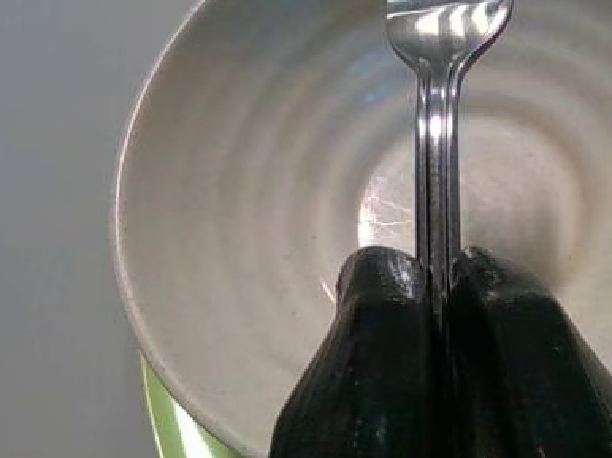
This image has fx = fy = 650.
(1) Which one is closer to the lens, the spot at (7, 140) or the spot at (187, 262), in this image?
Solution: The spot at (187, 262)
(2) What is the distance between the spot at (408, 339) and the spot at (7, 270), measured point to point?
Solution: ~0.204 m
(3) camera to the spot at (279, 435) distance pls
Solution: ~0.069 m
(4) Which is the more distant of the spot at (387, 149) and the spot at (7, 270)?
Solution: The spot at (7, 270)
(5) How far off is the spot at (408, 339) from whoever took this picture?
Solution: ~0.070 m
(6) From the camera, how far is the spot at (465, 22)?
Solution: ~0.126 m
(7) How far is it from the spot at (7, 140) over to the spot at (387, 149)?
Solution: ~0.163 m
(8) What is the distance between the spot at (187, 262) and the spot at (465, 22), measured point to point?
Solution: ~0.087 m
